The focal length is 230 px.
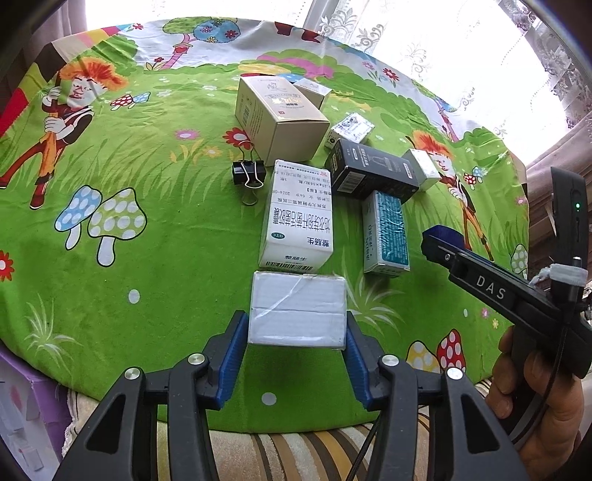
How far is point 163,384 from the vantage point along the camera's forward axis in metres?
0.065

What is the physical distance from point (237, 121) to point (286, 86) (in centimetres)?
6.6

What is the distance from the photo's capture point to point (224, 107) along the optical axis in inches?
8.58

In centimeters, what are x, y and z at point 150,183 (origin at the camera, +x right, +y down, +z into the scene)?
(-11.9, -6.1, 15.9)

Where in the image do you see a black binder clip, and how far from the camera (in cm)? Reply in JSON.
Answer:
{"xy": [249, 177], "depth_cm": 16.4}

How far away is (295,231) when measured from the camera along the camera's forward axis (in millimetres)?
131

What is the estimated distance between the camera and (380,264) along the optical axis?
0.522 ft

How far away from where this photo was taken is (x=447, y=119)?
15.33 inches

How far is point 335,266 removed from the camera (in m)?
0.176

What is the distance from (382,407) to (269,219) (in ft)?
0.361

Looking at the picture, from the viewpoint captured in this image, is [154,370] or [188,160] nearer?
[154,370]

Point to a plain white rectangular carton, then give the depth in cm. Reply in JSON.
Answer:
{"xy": [298, 309], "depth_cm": 10.0}

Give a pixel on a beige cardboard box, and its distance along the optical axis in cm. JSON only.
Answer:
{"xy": [281, 118], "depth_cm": 15.2}

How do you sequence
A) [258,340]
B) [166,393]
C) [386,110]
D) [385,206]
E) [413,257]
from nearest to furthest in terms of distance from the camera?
[166,393], [258,340], [385,206], [413,257], [386,110]

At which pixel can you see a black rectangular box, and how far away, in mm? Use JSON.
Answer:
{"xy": [374, 174], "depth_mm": 174}

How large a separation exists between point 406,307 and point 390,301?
0.064ft

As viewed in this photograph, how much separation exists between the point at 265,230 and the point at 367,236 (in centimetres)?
9.0

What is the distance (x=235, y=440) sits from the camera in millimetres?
107

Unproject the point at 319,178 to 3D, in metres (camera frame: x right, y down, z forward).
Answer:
(0.019, -0.054, 0.153)

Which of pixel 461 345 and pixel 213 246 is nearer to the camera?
pixel 213 246

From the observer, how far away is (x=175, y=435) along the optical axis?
41 mm

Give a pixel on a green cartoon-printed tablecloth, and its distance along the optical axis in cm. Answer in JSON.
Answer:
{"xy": [148, 259], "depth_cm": 13.7}
